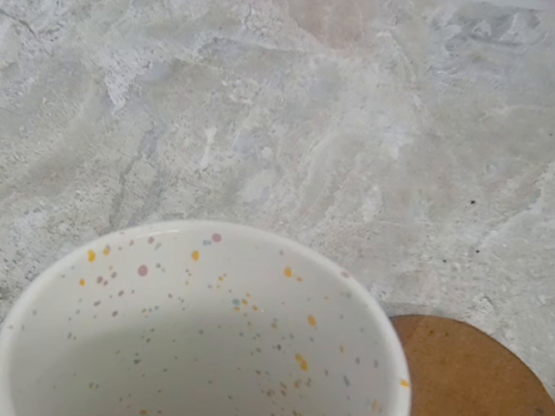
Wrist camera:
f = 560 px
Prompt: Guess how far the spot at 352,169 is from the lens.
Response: 11.5 in

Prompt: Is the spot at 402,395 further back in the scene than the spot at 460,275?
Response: no

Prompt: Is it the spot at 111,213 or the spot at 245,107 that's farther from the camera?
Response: the spot at 245,107

